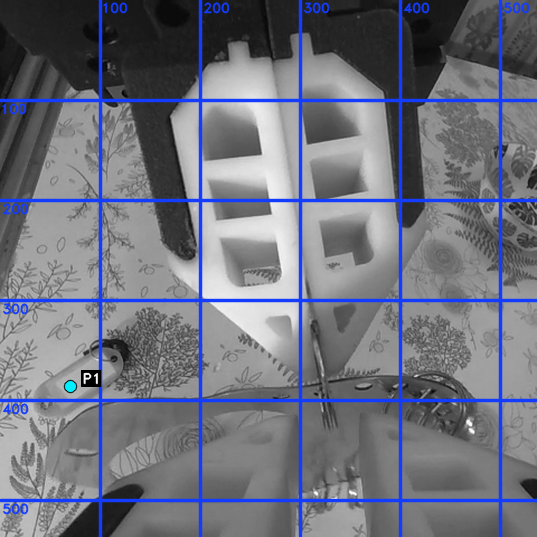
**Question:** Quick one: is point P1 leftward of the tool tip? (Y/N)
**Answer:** Y.

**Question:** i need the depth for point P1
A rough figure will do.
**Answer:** Roughly 24 cm.

